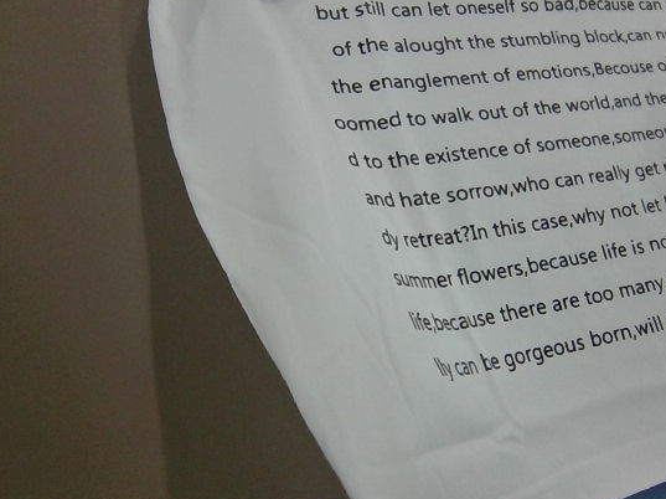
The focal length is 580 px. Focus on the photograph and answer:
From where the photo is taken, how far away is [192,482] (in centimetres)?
26.3

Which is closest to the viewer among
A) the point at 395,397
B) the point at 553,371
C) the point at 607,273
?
the point at 395,397

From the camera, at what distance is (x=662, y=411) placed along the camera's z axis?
302 mm

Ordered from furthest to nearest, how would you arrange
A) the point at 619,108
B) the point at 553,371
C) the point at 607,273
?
the point at 619,108
the point at 607,273
the point at 553,371

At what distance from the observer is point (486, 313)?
0.940 feet

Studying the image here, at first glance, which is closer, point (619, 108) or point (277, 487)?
point (277, 487)

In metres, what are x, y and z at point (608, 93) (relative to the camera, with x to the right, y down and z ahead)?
(0.160, -0.090, 0.333)

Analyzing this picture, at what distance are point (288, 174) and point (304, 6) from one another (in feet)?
0.311

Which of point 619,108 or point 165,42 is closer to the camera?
point 165,42

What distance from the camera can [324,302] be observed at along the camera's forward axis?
27.0cm

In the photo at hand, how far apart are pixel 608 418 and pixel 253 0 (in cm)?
28.3

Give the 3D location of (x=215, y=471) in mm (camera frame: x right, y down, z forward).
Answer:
(-54, 102, 266)

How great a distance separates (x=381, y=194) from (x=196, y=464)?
0.156 meters

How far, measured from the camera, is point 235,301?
0.285 meters

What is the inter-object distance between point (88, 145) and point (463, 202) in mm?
190

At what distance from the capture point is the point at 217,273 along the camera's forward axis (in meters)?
0.286

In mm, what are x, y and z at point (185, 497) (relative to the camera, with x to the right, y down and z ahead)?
(-67, 112, 261)

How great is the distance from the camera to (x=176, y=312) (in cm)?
27.7

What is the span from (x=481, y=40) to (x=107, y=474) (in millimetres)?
289

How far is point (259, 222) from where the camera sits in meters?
0.278

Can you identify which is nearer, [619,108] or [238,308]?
[238,308]

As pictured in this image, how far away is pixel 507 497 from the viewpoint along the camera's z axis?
0.266m

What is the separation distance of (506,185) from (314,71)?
0.389ft
